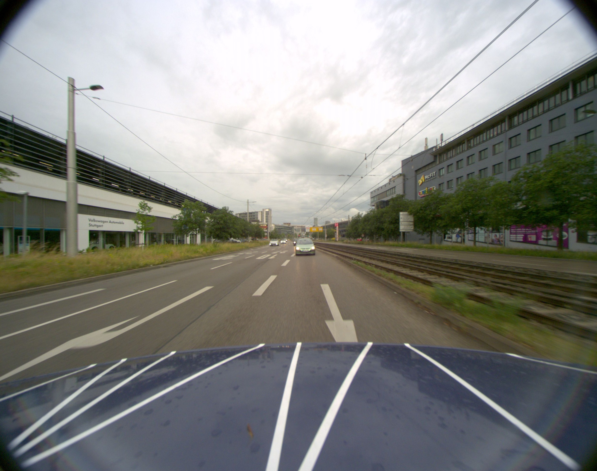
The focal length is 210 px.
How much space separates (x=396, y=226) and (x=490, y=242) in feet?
51.5

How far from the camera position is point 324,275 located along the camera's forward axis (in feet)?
29.6

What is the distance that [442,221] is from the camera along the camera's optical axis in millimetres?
34161

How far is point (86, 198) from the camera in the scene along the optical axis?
25.2 metres

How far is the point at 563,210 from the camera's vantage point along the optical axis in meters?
18.1

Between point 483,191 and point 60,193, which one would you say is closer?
point 60,193

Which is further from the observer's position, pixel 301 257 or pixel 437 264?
pixel 301 257

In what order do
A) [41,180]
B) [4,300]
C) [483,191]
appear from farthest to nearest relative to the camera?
[483,191] → [41,180] → [4,300]

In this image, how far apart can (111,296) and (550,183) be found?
32.4 m

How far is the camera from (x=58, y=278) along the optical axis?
27.0 ft

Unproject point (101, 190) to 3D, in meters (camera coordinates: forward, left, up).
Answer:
(27.53, 25.99, 6.22)

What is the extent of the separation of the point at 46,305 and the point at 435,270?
13.8 meters

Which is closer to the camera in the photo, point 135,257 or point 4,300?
point 4,300

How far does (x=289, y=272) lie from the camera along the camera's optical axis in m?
10.2

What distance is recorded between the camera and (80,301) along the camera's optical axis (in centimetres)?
609

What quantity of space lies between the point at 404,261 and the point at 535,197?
53.4ft

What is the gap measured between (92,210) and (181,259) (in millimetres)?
20760

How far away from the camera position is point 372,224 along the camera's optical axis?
54.3 metres

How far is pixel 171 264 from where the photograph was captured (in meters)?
13.7

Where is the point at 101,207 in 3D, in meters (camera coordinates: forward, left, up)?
(27.04, 25.50, 3.96)

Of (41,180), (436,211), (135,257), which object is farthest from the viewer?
(436,211)

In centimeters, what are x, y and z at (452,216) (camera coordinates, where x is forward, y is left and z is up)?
(3101, -2258, 308)

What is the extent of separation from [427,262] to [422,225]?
27.5 metres
